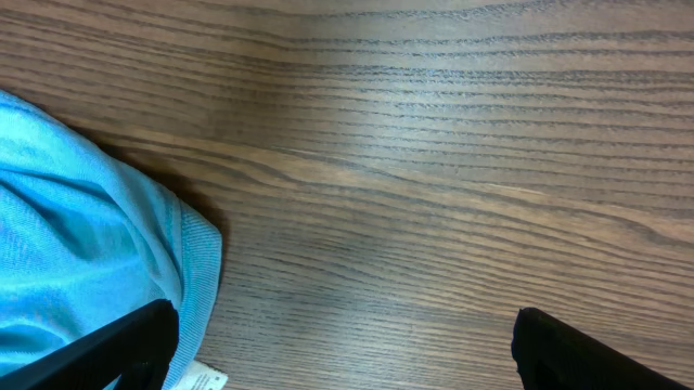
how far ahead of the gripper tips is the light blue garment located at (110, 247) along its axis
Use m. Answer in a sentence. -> The remaining forward travel before the fingers are even with the light blue garment located at (110, 247) is 0.071 m.
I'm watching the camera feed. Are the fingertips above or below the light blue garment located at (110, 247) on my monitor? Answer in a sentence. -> The fingertips appear below the light blue garment located at (110, 247) in the picture.
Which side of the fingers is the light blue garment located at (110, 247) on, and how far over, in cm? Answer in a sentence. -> The lateral move that lines the hand up with the light blue garment located at (110, 247) is 11.5 cm to the left.
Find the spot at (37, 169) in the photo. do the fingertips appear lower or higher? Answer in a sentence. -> In the photo, the fingertips appear lower than the spot at (37, 169).
